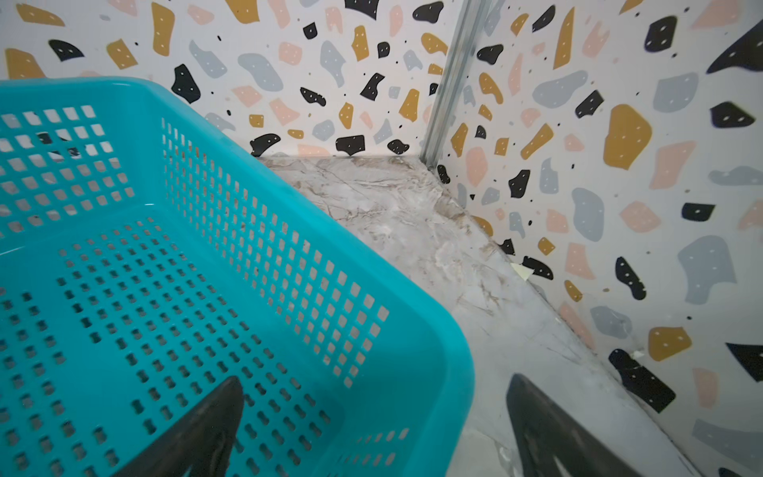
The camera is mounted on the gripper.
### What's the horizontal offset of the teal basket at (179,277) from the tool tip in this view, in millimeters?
left 164mm

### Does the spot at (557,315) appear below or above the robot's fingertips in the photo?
above

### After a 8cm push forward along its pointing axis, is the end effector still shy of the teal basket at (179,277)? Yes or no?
yes

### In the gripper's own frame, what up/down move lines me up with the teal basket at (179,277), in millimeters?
down 43mm

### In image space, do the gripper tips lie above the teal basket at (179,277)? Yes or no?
no

